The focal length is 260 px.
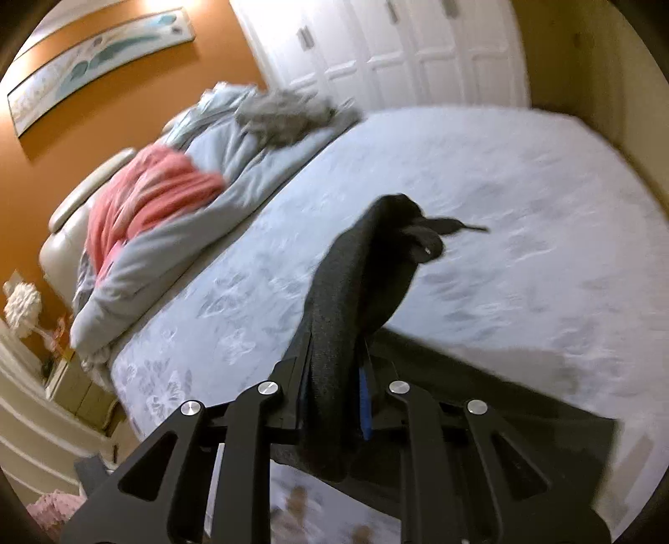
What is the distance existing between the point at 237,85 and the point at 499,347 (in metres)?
2.35

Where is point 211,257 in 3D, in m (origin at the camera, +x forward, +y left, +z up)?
(0.663, 0.341, 0.043)

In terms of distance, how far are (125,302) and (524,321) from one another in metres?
0.83

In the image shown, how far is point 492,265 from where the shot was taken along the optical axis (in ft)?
1.16

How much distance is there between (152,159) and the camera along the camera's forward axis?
74.5 centimetres

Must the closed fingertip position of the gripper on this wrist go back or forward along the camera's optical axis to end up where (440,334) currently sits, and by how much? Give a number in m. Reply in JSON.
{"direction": "forward", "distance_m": 0.180}

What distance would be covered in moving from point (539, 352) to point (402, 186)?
0.50 metres

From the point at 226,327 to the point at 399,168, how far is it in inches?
24.06

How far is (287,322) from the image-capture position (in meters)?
0.41

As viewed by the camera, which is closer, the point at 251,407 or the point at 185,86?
the point at 251,407

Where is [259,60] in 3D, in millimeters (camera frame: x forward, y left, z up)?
(1705, 682, 1955)

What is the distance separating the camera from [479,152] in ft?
2.06

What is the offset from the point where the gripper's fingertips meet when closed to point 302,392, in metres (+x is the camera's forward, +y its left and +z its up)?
(-0.049, 0.012, -0.004)

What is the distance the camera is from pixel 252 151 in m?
1.03

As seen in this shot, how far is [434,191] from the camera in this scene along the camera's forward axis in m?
0.55

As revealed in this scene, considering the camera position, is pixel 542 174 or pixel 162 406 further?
pixel 542 174

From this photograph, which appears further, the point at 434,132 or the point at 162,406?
the point at 434,132

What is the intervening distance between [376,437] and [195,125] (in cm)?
154.3

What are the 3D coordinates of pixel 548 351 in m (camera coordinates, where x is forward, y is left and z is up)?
(0.228, -0.269, -0.099)

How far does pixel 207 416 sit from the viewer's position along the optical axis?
0.220 ft

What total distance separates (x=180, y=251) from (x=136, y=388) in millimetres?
379

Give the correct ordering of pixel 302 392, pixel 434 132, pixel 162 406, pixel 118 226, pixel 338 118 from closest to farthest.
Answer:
pixel 302 392 < pixel 162 406 < pixel 118 226 < pixel 434 132 < pixel 338 118

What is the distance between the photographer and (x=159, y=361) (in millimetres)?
426

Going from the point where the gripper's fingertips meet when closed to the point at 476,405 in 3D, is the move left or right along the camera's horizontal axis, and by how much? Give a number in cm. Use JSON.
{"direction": "right", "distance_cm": 4.5}

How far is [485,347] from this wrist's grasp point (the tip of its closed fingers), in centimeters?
24.3

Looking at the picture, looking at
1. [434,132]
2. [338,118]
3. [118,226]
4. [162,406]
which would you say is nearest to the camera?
[162,406]

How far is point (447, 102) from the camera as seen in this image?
153.1 centimetres
